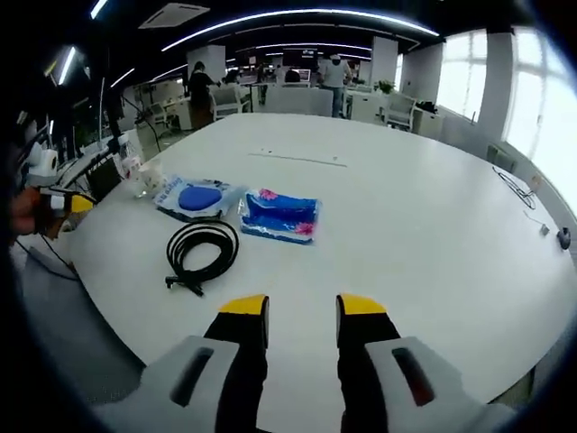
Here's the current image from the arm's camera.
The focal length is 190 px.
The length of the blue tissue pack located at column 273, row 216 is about 13.8 cm.
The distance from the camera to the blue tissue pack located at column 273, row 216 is 32.4 cm.
